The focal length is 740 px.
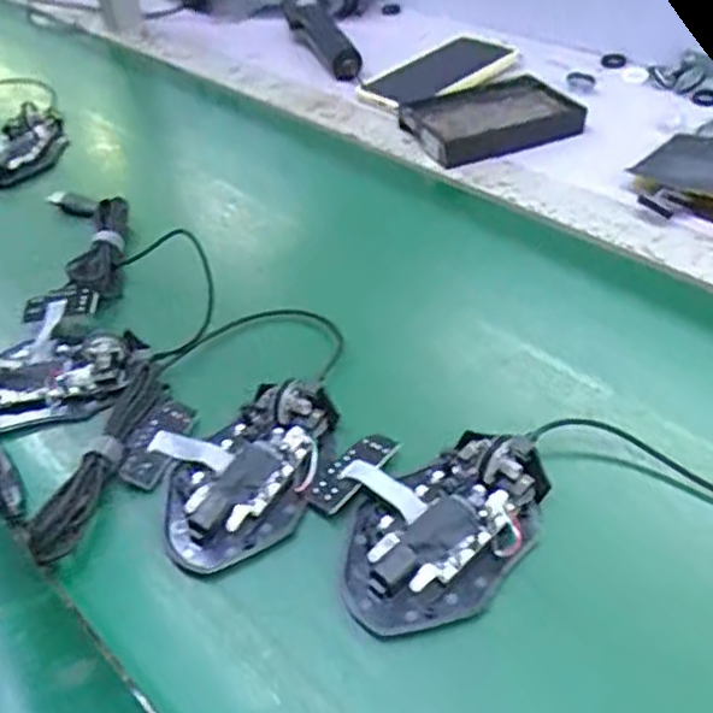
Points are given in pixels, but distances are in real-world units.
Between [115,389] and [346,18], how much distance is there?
573mm

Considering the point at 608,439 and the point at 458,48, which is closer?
the point at 608,439

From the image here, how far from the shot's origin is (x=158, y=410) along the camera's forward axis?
40.8 centimetres

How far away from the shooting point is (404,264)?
2.282 feet

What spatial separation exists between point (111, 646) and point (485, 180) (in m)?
0.425

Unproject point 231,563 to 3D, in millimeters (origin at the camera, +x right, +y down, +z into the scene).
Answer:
(-59, 97, 349)

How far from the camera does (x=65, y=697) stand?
310 mm

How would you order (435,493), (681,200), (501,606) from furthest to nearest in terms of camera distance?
(681,200) > (435,493) > (501,606)

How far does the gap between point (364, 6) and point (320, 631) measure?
2.525ft

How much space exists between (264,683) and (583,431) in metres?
0.198

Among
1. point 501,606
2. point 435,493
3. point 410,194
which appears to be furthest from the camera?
point 410,194

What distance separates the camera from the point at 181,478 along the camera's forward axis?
381 mm

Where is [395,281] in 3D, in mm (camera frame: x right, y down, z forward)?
(37, -71, 704)

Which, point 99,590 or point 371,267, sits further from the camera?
point 371,267

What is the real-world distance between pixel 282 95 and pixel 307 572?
508mm

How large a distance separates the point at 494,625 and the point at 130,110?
658mm

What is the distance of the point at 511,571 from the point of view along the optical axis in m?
0.335

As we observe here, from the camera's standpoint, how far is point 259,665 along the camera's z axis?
316 millimetres

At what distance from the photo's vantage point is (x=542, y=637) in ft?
1.037

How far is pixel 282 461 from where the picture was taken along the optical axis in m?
0.380

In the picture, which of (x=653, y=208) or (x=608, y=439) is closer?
(x=608, y=439)

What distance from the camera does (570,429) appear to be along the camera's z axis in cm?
38.3

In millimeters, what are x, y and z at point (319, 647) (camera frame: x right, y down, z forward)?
(-16, 124, 317)
